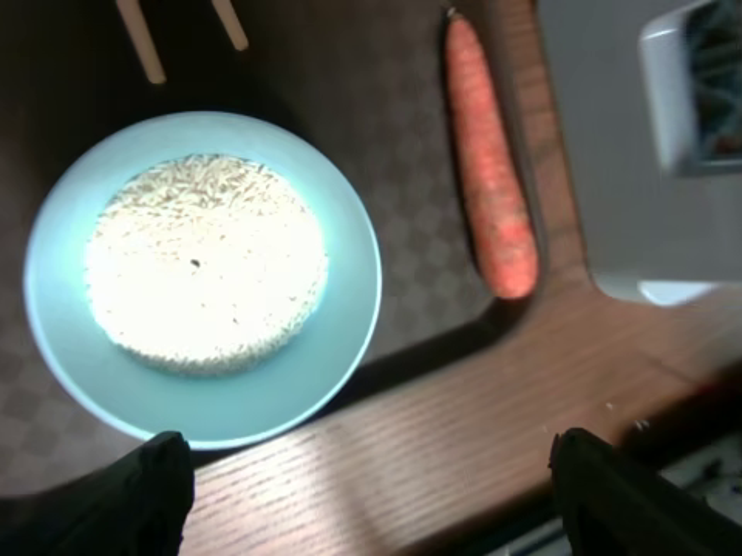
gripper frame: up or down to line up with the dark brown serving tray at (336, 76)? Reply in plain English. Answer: Move up.
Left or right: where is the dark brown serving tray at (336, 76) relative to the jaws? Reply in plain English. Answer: Going by the photo, left.
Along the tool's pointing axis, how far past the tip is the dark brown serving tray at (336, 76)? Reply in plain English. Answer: Approx. 6.7 inches.
